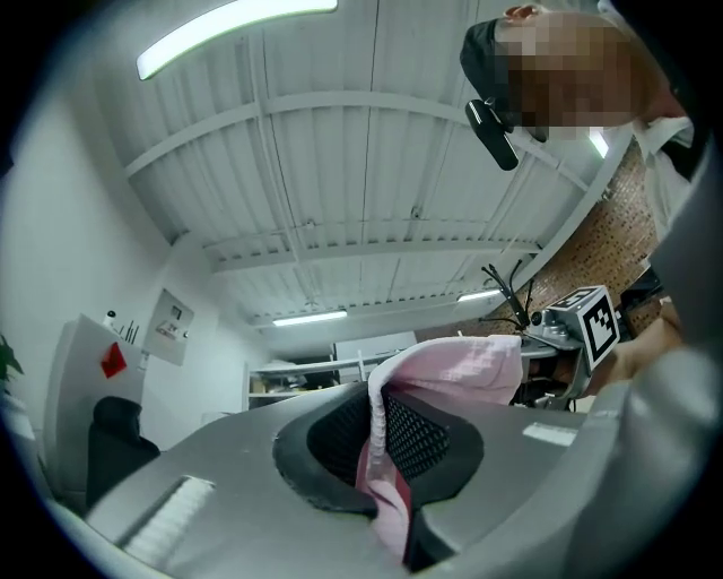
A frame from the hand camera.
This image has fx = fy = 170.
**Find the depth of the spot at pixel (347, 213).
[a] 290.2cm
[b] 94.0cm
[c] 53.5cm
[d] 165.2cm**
[d]

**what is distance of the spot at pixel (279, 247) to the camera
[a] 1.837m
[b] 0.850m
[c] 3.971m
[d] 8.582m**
[a]

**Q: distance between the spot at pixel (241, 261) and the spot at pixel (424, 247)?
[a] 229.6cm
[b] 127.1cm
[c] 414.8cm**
[a]

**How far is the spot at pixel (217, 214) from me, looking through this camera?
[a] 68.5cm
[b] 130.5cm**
[b]

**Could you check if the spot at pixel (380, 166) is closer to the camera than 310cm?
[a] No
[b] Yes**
[b]

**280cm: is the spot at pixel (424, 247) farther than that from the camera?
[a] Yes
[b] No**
[b]

